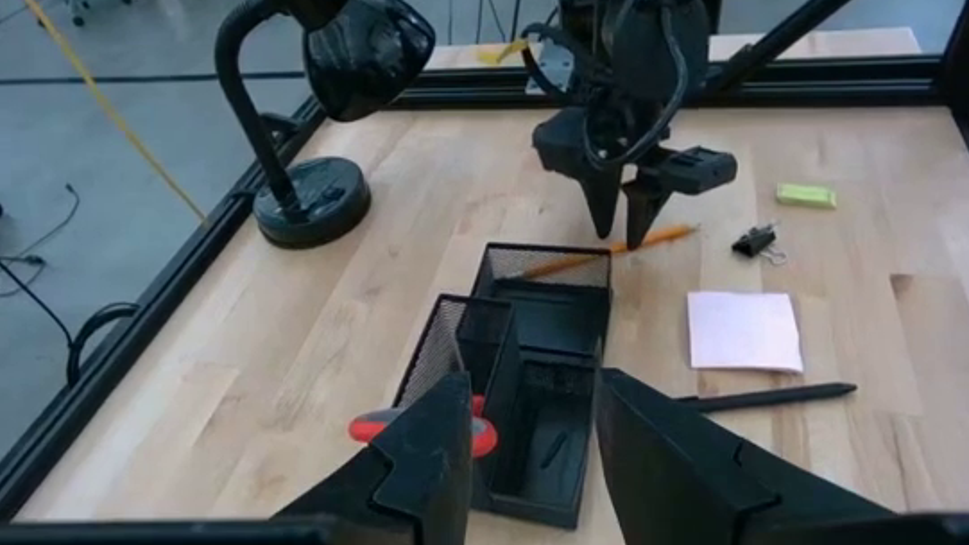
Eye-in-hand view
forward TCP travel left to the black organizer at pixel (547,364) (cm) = 27.7
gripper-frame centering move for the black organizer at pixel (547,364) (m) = right by 0.041 and down by 0.139
